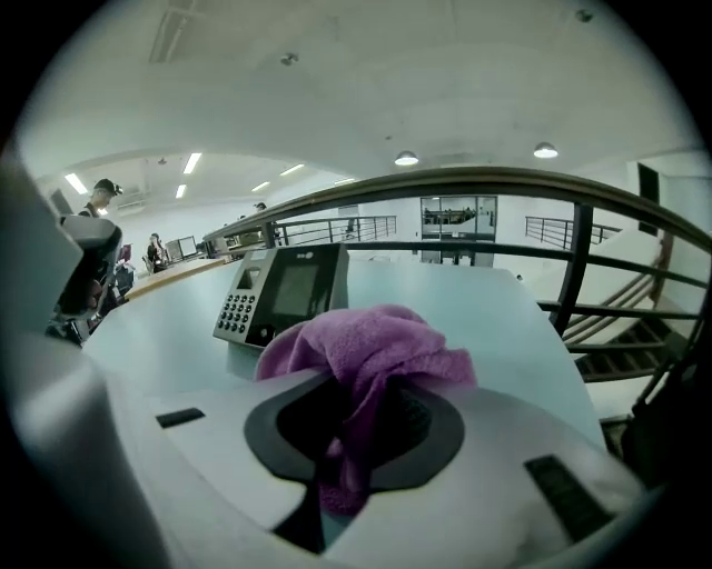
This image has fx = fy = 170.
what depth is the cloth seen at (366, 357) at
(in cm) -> 8 centimeters.
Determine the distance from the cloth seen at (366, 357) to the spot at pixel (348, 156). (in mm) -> 4429 millimeters.
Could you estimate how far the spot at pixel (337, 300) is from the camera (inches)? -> 7 inches.
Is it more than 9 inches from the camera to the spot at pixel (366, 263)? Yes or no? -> Yes.
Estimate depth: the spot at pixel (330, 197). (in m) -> 0.63 meters.
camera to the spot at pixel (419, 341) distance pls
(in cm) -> 8 centimeters.
